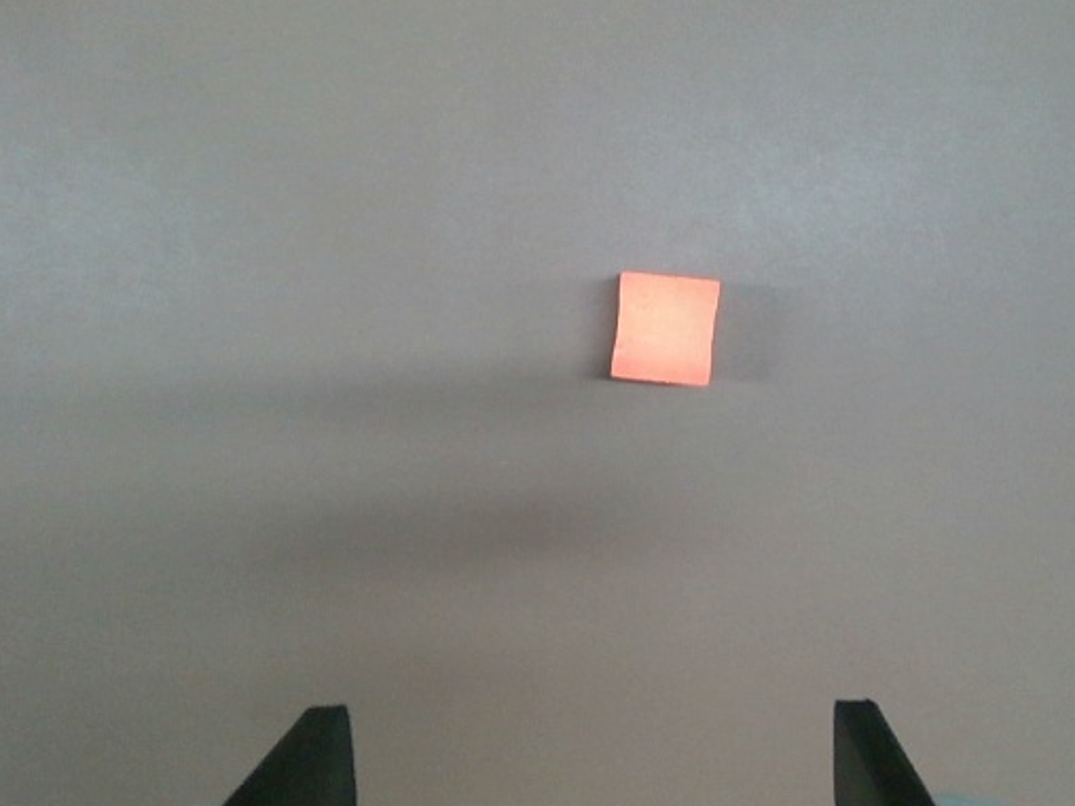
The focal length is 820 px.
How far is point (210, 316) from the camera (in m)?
0.54
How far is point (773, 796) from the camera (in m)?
0.60
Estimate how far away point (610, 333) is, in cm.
54.0
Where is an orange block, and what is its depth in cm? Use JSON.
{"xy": [665, 331], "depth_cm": 49.2}
